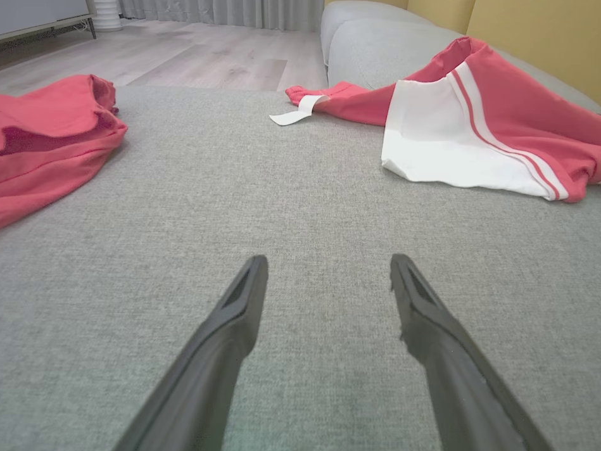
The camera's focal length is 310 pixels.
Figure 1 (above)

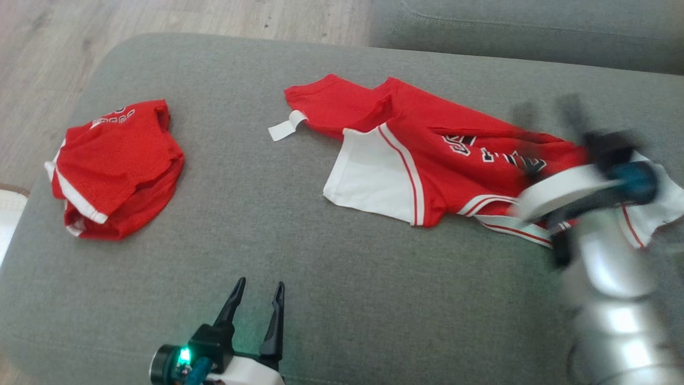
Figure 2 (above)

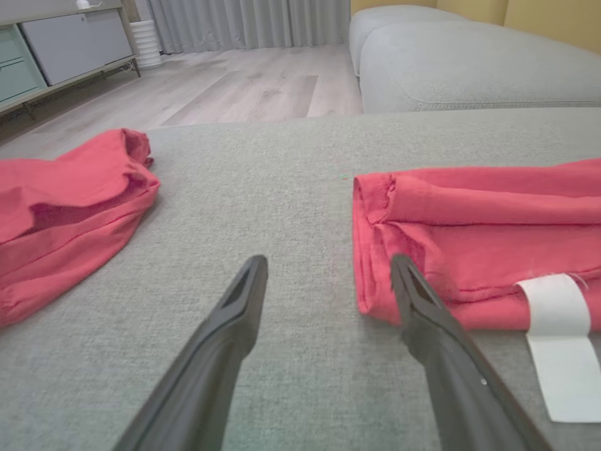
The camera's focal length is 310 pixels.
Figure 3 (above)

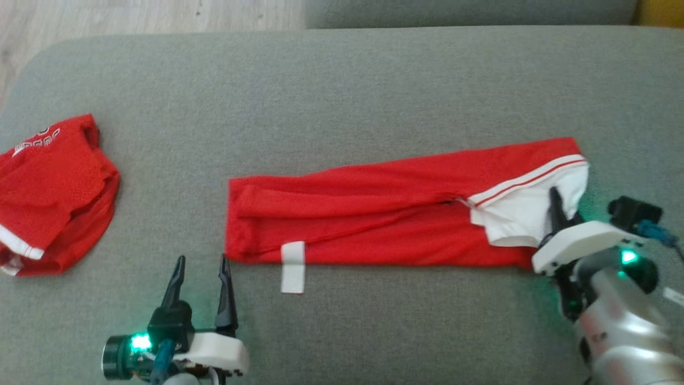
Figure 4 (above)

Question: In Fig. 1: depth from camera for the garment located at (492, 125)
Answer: 252 millimetres

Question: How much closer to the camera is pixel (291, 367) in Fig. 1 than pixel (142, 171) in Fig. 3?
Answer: 118 millimetres

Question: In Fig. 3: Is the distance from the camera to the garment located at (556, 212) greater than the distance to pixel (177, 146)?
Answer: No

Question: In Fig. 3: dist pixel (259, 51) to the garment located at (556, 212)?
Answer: 3569 millimetres

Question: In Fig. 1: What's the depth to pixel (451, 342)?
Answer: 68 millimetres

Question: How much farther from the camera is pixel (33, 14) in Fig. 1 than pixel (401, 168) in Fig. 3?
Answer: 1613 millimetres

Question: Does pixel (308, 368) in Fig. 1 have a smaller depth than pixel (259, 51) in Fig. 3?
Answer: Yes

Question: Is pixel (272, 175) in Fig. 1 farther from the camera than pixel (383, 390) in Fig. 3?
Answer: Yes

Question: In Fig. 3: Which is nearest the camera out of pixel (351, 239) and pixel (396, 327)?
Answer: Pixel (396, 327)

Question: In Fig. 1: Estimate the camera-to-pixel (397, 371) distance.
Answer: 127 millimetres

